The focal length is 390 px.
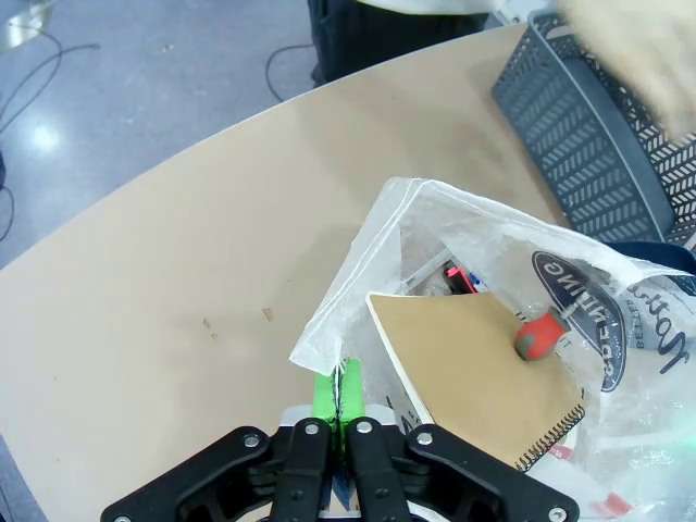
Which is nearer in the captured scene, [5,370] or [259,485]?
[259,485]

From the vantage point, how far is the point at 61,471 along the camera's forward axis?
0.30 metres

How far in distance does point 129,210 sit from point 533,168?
444mm

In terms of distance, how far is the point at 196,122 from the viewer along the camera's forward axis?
1358 millimetres

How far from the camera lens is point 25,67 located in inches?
53.92

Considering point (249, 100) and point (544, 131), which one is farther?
point (249, 100)

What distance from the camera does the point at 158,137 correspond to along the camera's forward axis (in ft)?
4.40

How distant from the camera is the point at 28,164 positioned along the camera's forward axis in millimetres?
1296

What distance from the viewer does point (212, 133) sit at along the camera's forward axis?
1353mm

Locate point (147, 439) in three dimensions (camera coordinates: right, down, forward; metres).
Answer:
(-0.185, 0.164, 0.325)

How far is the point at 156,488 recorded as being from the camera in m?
0.07

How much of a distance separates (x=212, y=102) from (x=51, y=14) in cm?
138.0

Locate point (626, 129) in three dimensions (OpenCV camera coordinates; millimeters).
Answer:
(386, -187, 407)

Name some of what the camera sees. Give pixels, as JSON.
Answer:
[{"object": "tan spiral notebook", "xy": [479, 375]}]

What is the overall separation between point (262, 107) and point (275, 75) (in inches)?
6.24

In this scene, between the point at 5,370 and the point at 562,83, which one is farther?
the point at 5,370

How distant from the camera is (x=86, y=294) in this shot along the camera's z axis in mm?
342

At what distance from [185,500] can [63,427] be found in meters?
0.36
